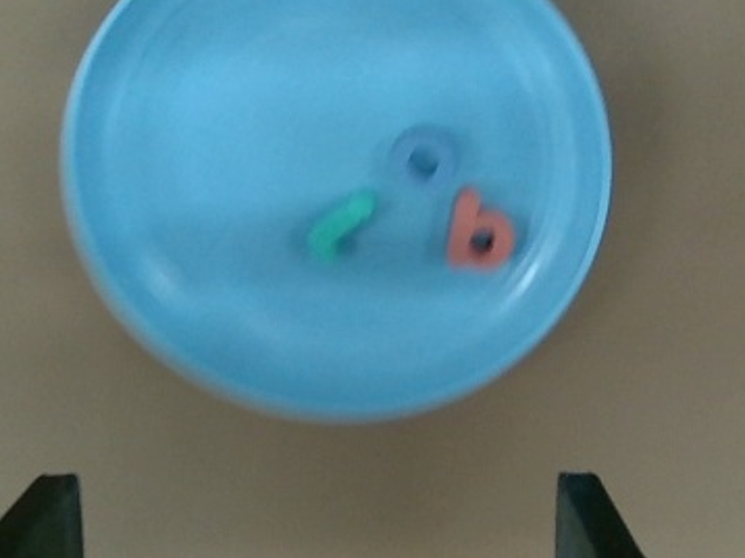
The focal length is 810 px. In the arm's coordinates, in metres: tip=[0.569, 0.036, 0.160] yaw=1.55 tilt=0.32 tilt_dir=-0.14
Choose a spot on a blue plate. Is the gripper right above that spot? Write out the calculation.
Blue plate: pixel (336, 144)
Where the gripper would land: (360, 184)
Offset right in the picture ≈ -0.009 m
Offset up in the picture ≈ 0.017 m
Picture right, in the arm's axes = (cos(yaw), sin(yaw)) = (cos(1.55), sin(1.55)) = (0.021, 1.000)
Picture up, in the arm's axes = (-sin(yaw), cos(yaw)) = (-1.000, 0.021)
Move = offset right × picture right + offset up × picture up = -0.009 × (0.021, 1.000) + 0.017 × (-1.000, 0.021) = (-0.017, -0.009) m
New position = tip + move = (0.569, 0.036) + (-0.017, -0.009) = (0.552, 0.027) m
Length of the move = √((-0.017)² + (-0.009)²) = 0.019 m
Lined up (within 0.02 m)? 0.019 < 0.02, so yes
